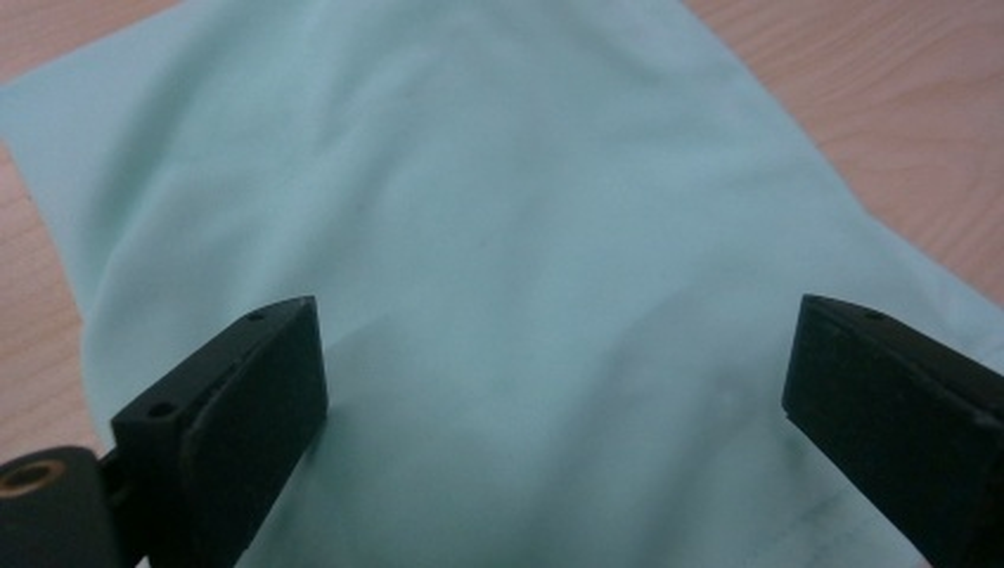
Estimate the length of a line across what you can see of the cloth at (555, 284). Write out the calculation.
Actual span: about 21.4 cm
Edges: (72, 284), (964, 284)
Span in the image = 964 - 72 = 892 px
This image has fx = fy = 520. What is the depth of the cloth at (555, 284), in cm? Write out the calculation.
Depth = focal length * actual span / span in the image = 520 * 21.4 / 892 = 12.5 cm
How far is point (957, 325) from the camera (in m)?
0.119
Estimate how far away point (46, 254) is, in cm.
12.2
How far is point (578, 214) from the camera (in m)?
0.133
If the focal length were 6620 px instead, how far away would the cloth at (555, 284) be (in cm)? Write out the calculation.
Depth = focal length * actual span / span in the image = 6620 * 21.4 / 892 = 158.8 cm
